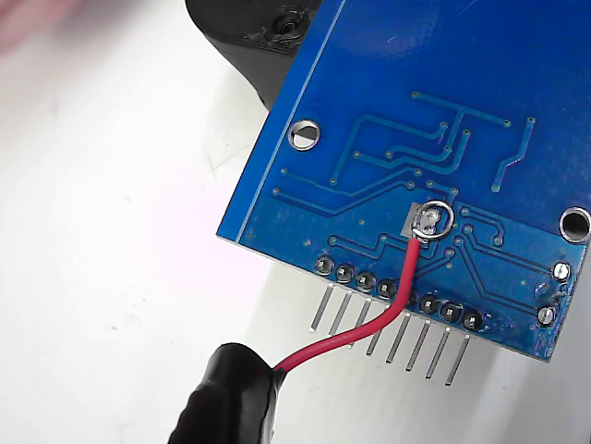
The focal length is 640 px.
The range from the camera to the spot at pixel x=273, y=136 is 16.8 cm.
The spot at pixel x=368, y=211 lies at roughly 15.7 cm from the camera.
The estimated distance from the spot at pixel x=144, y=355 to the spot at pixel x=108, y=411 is 3.1 cm.
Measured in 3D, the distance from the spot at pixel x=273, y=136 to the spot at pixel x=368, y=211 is 3.3 cm.
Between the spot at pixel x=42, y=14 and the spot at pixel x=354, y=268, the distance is 28.2 cm.
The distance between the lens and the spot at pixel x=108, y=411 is 24.9 cm.
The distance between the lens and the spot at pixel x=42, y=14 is 33.0 cm.
